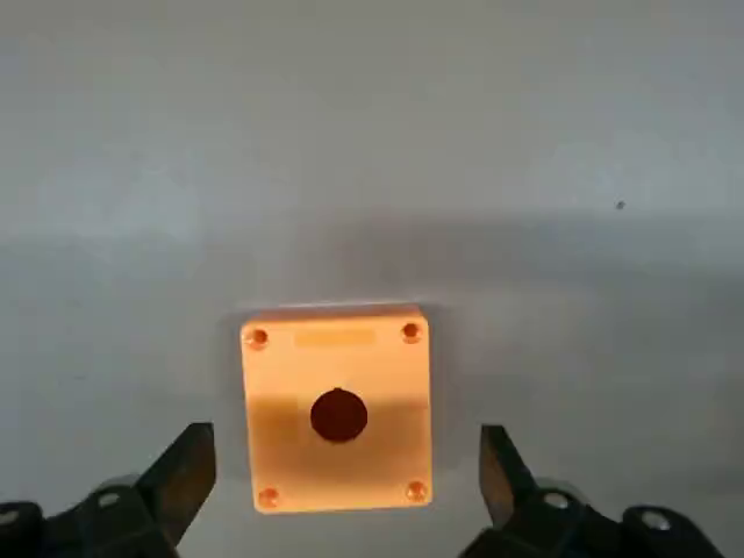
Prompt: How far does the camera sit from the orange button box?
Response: 0.175 m

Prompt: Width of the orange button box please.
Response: 0.071 m

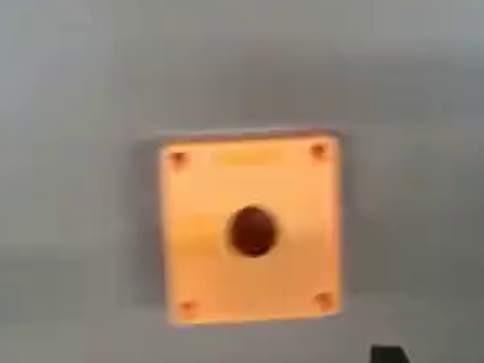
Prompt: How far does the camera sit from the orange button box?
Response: 0.265 m

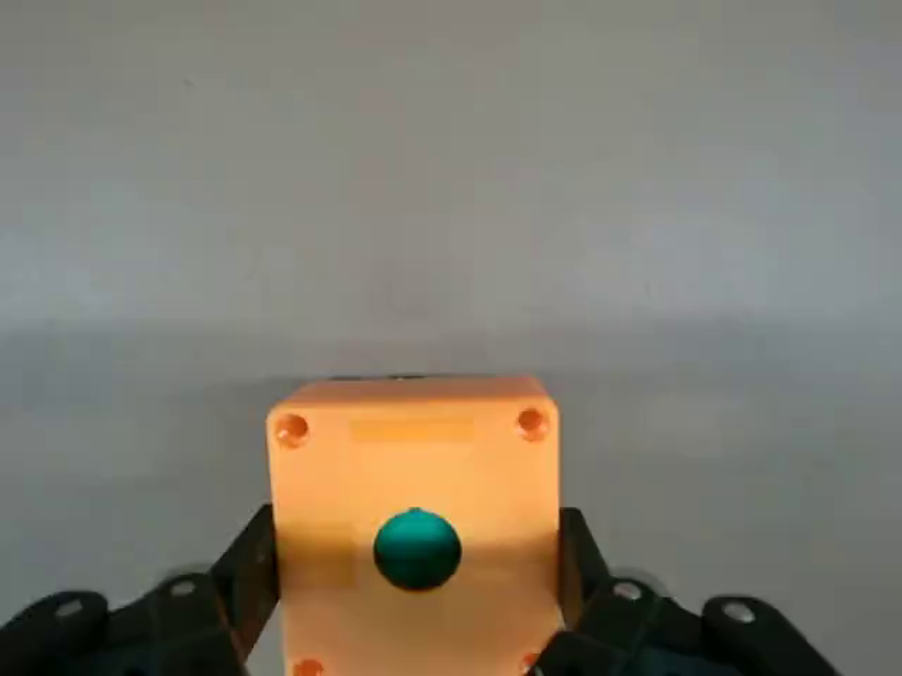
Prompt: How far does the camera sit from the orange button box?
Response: 0.137 m

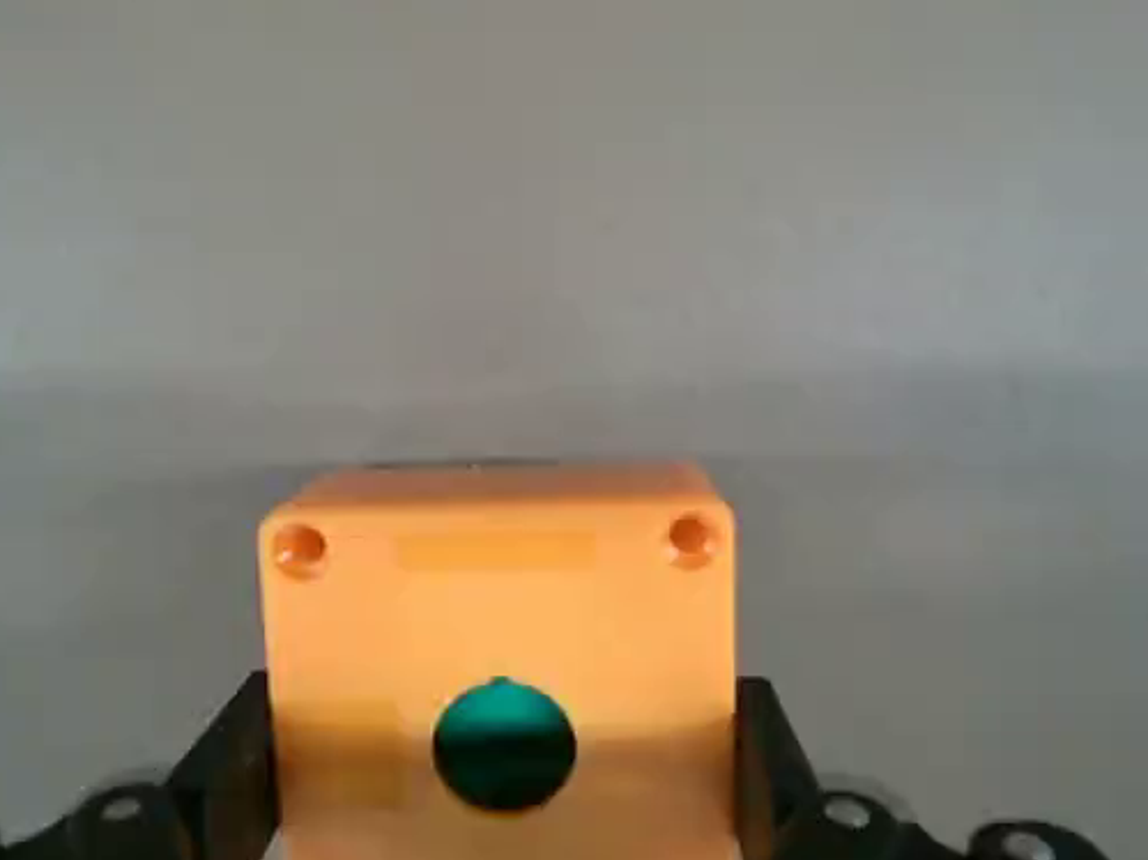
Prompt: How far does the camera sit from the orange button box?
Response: 0.134 m

